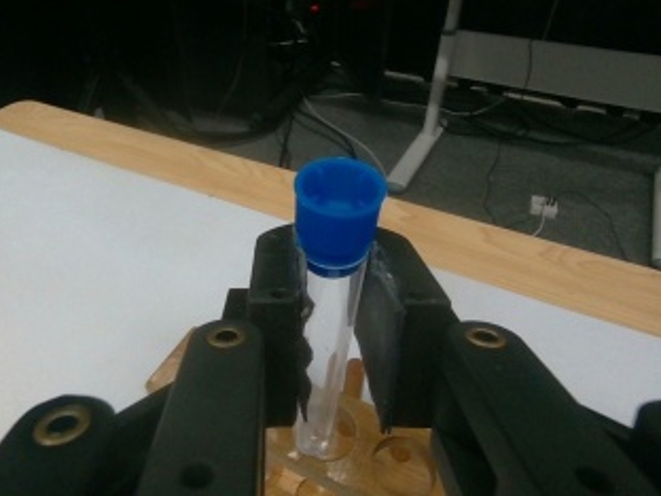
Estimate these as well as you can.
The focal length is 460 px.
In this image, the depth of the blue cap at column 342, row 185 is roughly 8.0 cm.
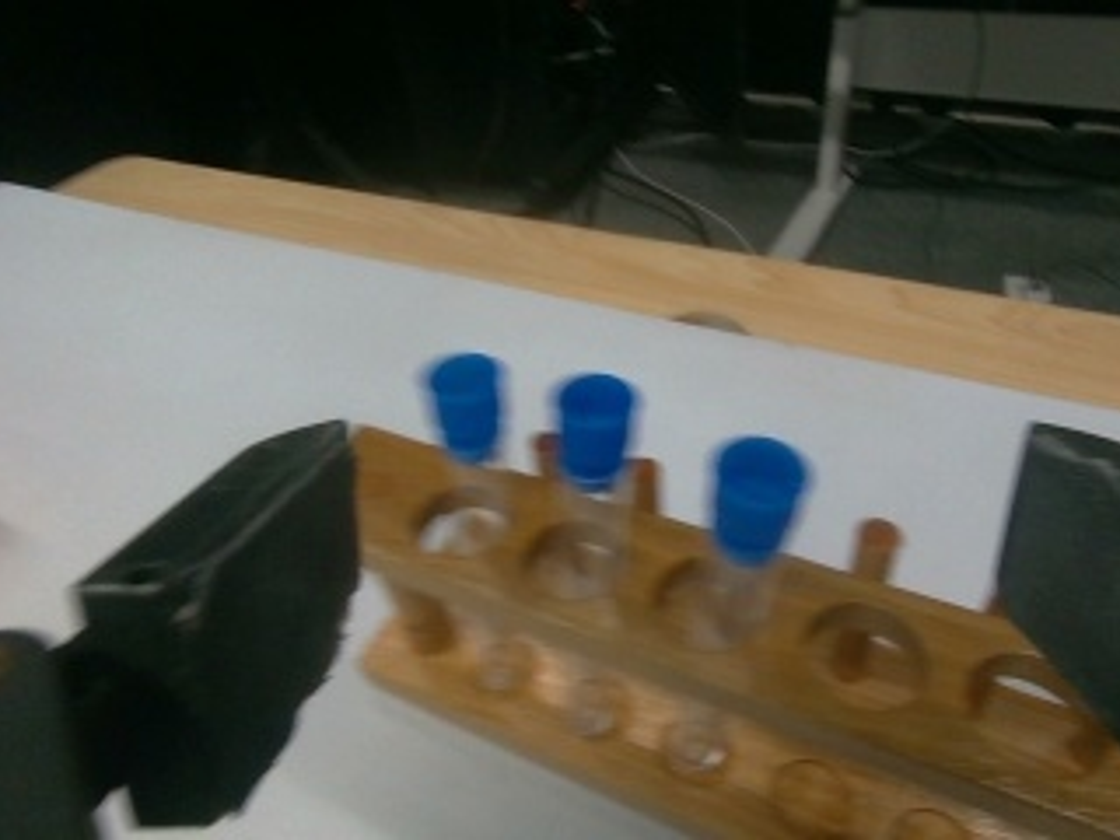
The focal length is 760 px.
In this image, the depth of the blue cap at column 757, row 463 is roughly 12.7 cm.
